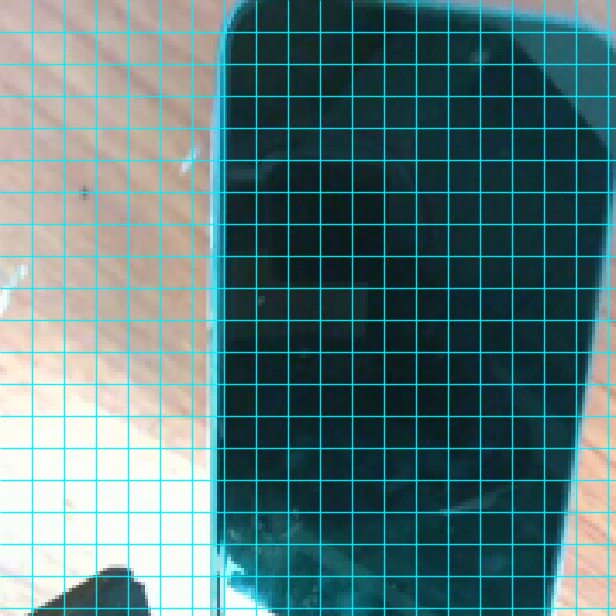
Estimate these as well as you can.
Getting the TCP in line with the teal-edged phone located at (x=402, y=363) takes 1 mm right and 24 mm up.
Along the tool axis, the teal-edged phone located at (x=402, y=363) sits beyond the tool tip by 40 mm.
